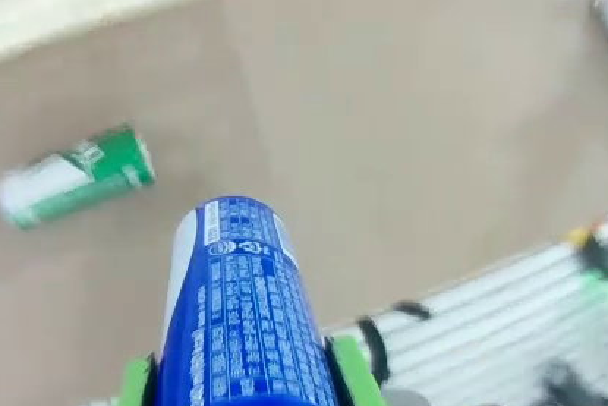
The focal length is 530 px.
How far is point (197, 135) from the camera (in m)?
0.488
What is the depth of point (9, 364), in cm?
49.3
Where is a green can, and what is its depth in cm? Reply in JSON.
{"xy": [109, 164], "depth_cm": 43.0}
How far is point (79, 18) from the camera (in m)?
0.433
